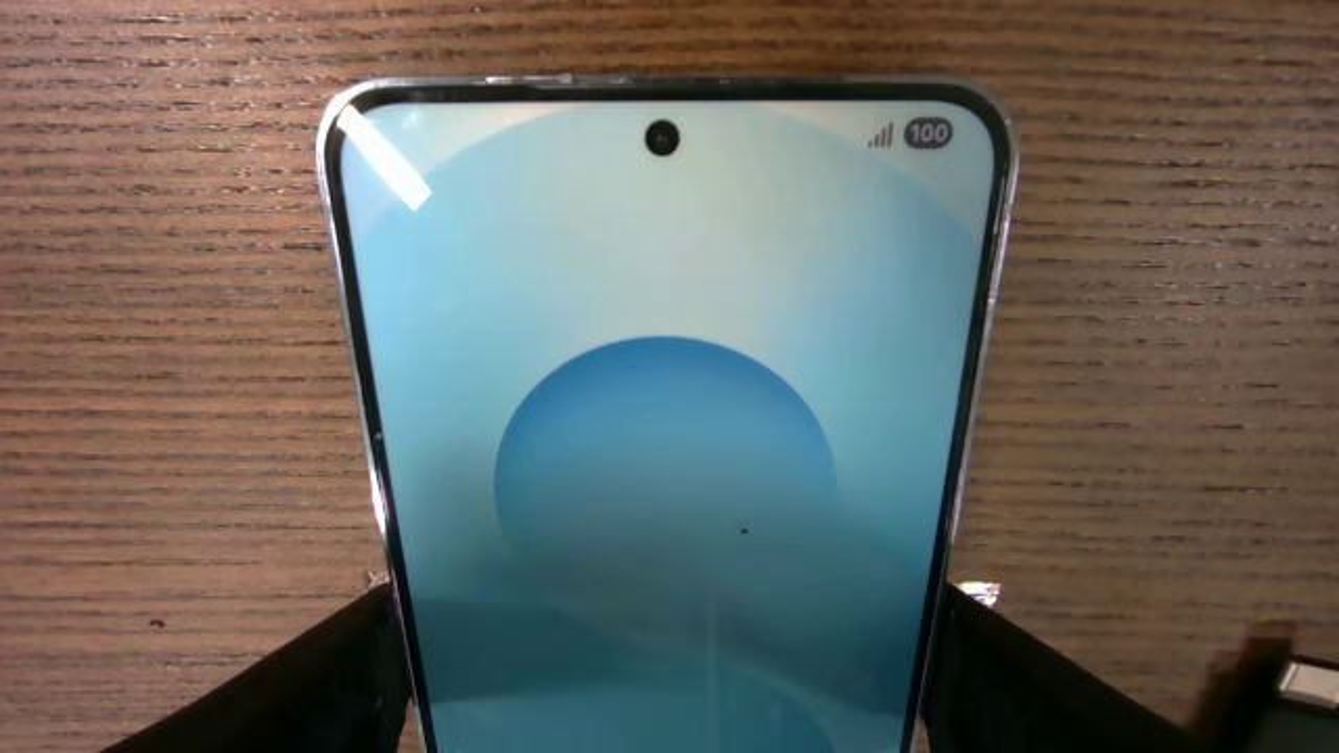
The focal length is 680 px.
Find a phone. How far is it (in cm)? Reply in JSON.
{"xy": [672, 264], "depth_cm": 6.9}
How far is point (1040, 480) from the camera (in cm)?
9.1
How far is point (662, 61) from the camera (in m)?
0.073
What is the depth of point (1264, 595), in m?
0.098
